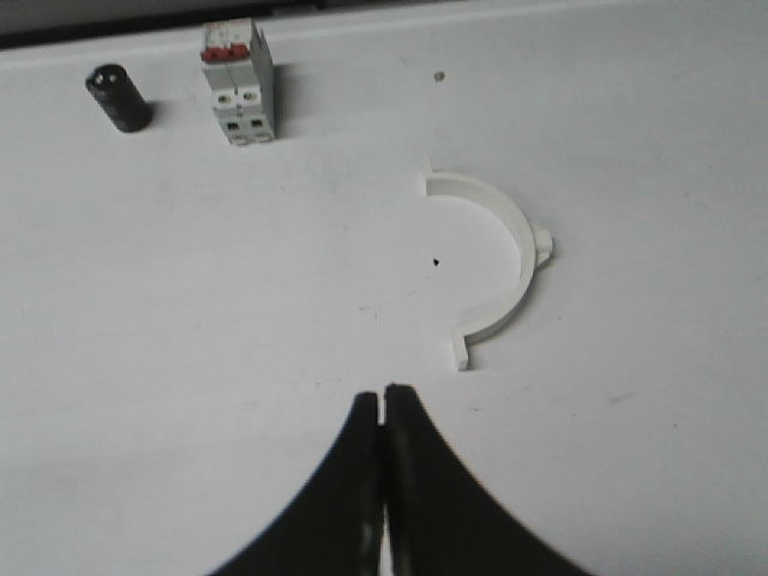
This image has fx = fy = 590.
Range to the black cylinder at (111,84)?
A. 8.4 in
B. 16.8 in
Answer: B
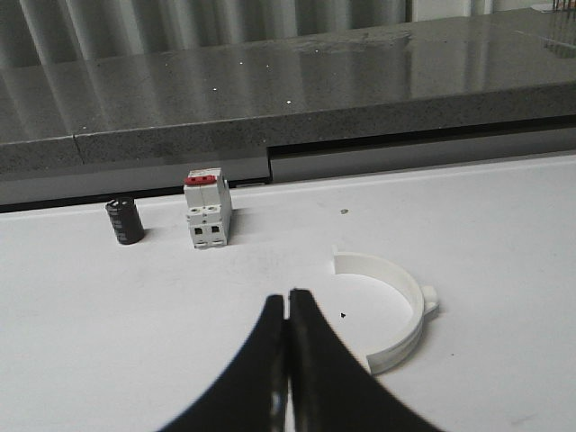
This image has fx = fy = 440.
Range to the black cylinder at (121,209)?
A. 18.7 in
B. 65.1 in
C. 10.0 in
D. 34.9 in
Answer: A
